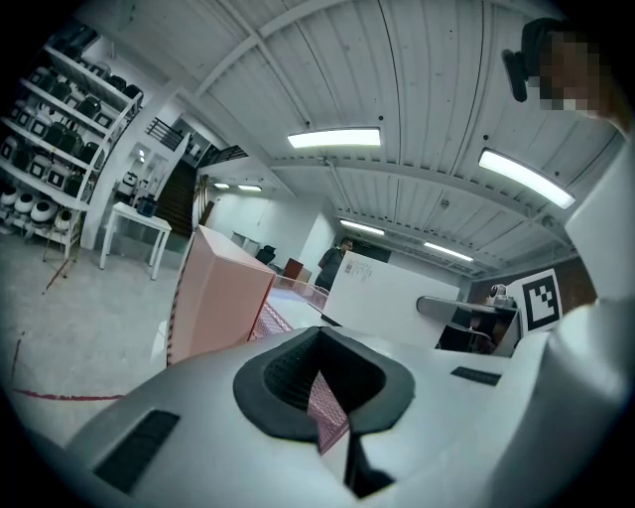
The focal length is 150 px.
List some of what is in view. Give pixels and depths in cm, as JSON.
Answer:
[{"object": "pink box", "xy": [218, 297], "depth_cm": 10.6}, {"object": "notebook", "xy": [388, 304], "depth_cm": 21.2}]

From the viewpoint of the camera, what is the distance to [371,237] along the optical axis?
445.0cm

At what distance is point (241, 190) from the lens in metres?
4.80

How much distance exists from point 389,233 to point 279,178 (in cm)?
335.7

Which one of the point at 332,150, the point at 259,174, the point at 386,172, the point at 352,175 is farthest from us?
the point at 259,174

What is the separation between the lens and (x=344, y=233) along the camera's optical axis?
4806mm

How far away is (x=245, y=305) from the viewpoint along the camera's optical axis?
0.12 metres

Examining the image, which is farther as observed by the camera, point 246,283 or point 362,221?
point 362,221

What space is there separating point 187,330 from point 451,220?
11.735ft

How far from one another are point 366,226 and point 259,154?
291.9 centimetres

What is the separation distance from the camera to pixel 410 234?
3.34 m

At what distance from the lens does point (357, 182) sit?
2674mm

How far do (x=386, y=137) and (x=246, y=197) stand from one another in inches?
179.08

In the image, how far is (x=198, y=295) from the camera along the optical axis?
0.10 metres

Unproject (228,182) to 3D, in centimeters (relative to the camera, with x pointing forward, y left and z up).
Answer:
(429.6, 298.6, 238.7)

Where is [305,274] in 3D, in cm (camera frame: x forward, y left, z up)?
(363.5, 32.0, -51.6)

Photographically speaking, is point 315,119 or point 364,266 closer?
point 364,266

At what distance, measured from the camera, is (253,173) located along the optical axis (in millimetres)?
3678
